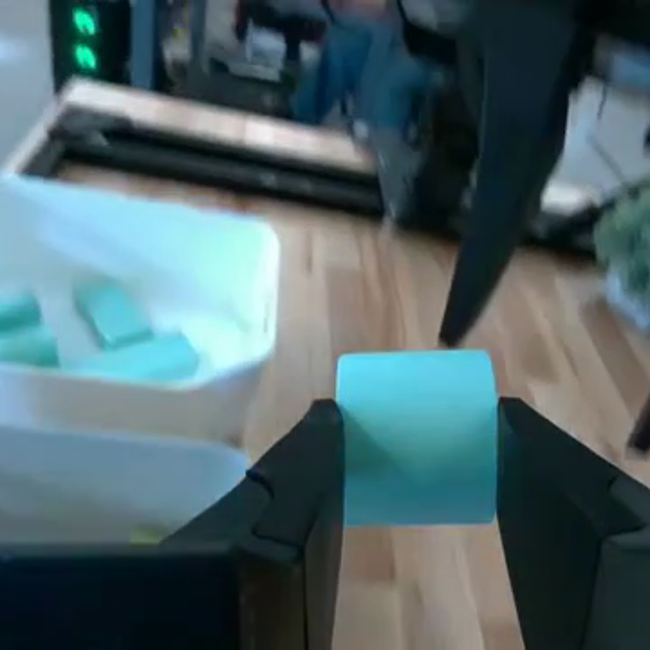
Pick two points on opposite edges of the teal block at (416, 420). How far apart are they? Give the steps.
True size ≈ 3.4 cm
Edges: (415, 351), (419, 524)
Apparent size = √((419 - 415)² + (524 - 351)²) = 173 px
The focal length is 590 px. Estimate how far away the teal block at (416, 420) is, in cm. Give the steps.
Depth = focal length · true size / apparent size = 590 · 3.4 / 173 = 11.6 cm
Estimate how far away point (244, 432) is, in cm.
37.5
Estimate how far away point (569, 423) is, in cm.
45.8
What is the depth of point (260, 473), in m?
0.074
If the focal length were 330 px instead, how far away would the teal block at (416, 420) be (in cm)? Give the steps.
Depth = focal length · true size / apparent size = 330 · 3.4 / 173 = 6.5 cm
